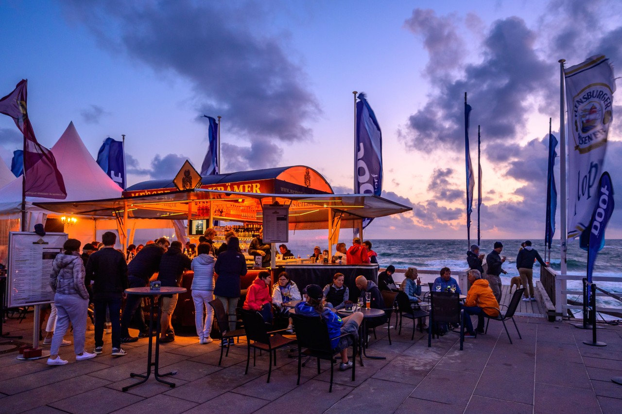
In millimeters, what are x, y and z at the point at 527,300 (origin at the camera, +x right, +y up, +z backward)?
(6009, -2603, -11523)

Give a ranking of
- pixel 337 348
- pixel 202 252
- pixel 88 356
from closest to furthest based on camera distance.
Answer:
1. pixel 337 348
2. pixel 88 356
3. pixel 202 252

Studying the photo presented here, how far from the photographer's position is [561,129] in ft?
30.5

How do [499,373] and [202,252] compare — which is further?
[202,252]

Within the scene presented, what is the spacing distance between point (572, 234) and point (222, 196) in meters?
6.69

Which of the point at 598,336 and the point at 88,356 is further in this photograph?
the point at 598,336

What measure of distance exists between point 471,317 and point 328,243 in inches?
160

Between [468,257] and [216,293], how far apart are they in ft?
21.4

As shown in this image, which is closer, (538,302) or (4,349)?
(4,349)

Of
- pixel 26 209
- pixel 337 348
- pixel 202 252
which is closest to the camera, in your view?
pixel 337 348

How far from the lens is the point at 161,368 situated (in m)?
5.26

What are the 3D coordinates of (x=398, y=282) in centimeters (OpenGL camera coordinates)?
(235, -203, -1119)

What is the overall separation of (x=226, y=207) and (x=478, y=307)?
7.51 m

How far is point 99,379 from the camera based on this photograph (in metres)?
4.79

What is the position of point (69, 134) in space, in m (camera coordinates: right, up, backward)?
(-7.19, 2.15, -12.35)

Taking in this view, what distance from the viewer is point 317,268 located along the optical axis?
27.4 ft

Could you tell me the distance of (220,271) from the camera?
21.2 feet

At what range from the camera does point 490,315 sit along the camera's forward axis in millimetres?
6883

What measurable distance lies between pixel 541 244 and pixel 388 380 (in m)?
78.3

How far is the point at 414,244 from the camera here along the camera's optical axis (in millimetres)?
73312

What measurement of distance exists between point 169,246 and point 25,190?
2.55 metres

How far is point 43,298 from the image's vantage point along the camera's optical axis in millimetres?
6168

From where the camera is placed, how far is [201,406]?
4008 millimetres
